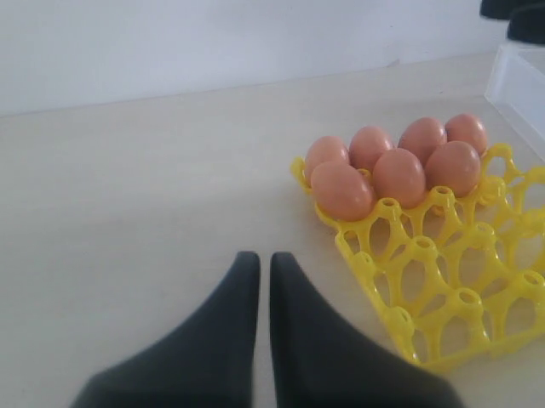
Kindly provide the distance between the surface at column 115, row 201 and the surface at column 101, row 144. 0.102 m or so.
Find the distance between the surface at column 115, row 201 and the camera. Roughly 0.345 m from the viewpoint.
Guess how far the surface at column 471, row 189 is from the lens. Looks like 0.297 m.
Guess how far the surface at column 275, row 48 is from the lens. Roughly 0.485 m from the viewpoint.
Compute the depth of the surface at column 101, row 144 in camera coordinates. Close to 0.421 m.
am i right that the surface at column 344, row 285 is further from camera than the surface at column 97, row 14 nope
